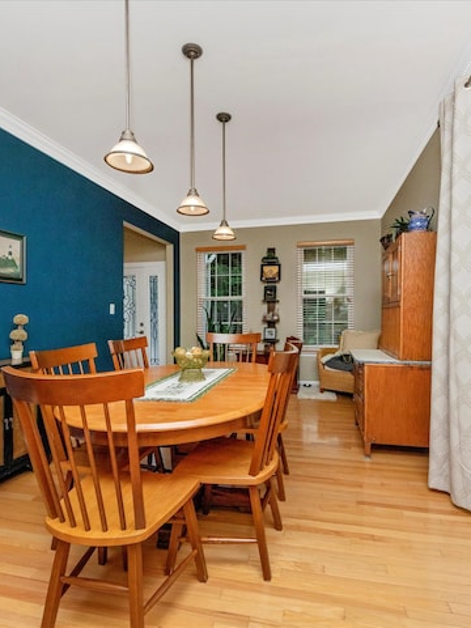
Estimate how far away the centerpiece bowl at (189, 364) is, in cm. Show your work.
Endpoints: (173, 357), (209, 357)
Physical span ≈ 21.3 cm
Apparent span = 209 - 173 = 36 px
Focal length ≈ 350 px
Distance = focal length * physical span / apparent span = 350 * 21.3 / 36 = 207.1 cm
